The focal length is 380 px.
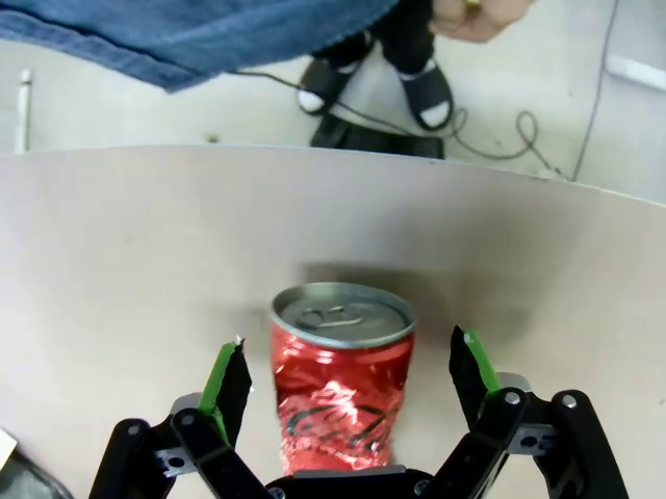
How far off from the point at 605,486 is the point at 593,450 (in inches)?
0.41

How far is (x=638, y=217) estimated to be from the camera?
114 millimetres

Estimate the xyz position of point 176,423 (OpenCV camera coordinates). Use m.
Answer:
(-0.040, 0.044, 0.090)

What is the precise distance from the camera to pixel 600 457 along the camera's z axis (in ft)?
0.21

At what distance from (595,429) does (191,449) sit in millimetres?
102

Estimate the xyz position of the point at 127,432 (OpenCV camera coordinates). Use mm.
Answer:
(-54, 47, 86)

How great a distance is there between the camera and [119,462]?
3.03 inches

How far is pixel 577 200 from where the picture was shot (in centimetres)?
12.0

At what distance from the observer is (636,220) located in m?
0.11

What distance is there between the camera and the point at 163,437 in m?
0.09

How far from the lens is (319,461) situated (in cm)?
12.5

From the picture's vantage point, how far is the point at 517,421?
8.1 cm

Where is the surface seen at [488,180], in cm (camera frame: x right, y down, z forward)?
(5.8, -2.9, 12.5)

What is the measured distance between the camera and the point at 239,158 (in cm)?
13.3
